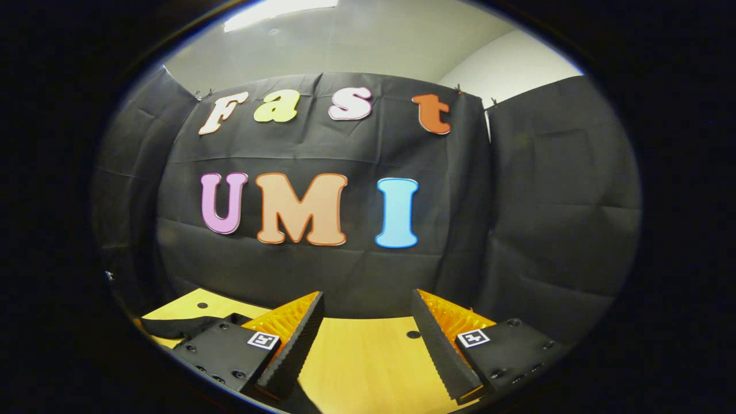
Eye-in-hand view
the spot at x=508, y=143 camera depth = 0.59 meters
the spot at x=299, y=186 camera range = 0.63 meters
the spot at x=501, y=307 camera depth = 0.57 meters
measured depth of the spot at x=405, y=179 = 0.66 meters
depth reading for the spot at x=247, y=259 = 0.64 meters
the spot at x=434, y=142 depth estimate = 0.66 meters
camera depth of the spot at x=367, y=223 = 0.66 meters
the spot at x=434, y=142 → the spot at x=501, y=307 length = 0.84 meters
